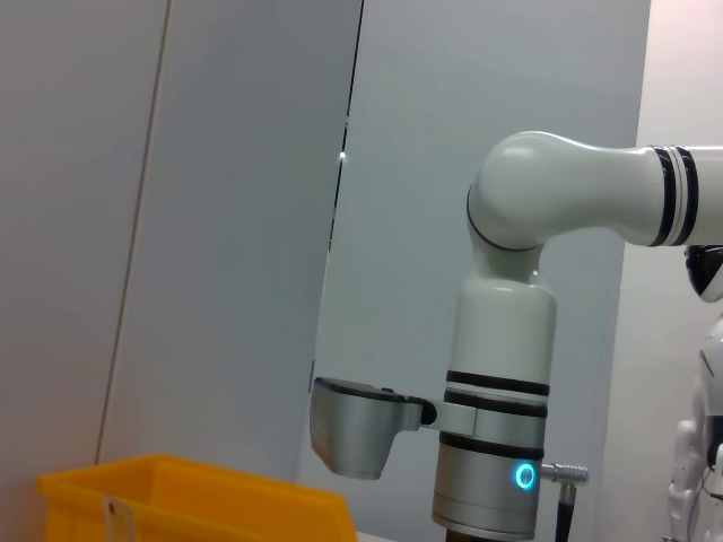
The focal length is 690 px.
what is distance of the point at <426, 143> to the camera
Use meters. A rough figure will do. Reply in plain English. The point at <426, 143> has a depth from the camera of 0.97 meters.
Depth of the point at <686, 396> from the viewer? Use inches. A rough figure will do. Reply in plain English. The point at <686, 396> is at a depth of 94 inches.
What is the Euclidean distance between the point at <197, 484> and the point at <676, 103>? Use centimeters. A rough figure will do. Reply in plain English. The point at <197, 484> and the point at <676, 103> sit about 235 centimeters from each other.
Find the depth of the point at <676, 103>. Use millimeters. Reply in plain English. Along the camera's viewing axis, the point at <676, 103> is 2424 millimeters out.
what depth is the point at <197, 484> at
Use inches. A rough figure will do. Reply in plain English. Seen from the camera, the point at <197, 484> lies at a depth of 23 inches.
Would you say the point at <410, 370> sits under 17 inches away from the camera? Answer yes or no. no
